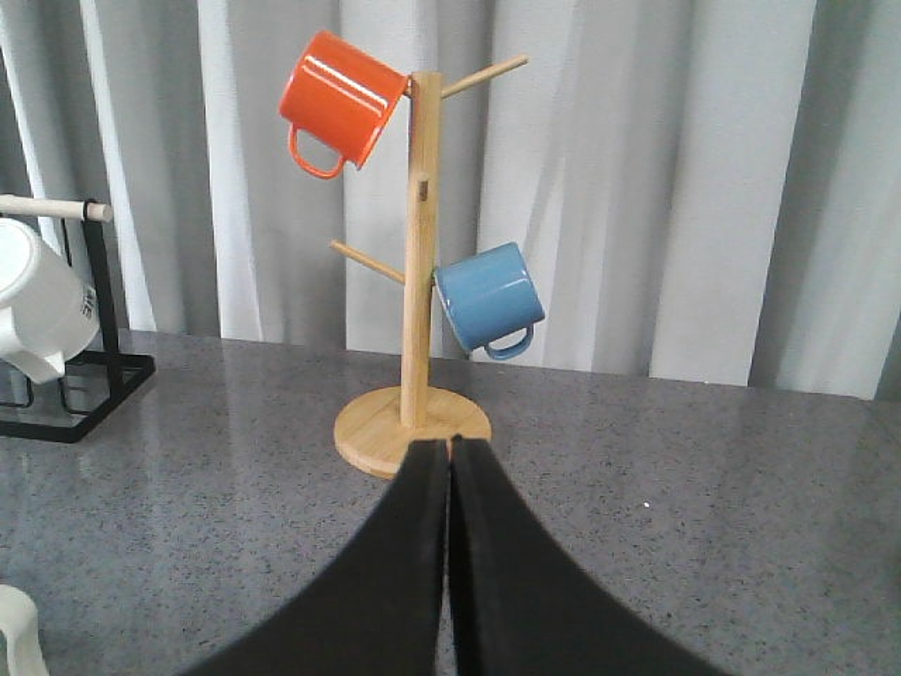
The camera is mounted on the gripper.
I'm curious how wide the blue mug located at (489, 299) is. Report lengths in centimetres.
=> About 6.8 centimetres across.
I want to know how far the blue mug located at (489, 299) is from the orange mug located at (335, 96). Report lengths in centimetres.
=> Best guess: 17.4 centimetres.
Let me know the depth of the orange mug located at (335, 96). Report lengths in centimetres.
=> About 45.3 centimetres from the camera.
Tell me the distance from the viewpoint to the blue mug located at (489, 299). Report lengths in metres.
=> Approximately 0.504 metres.
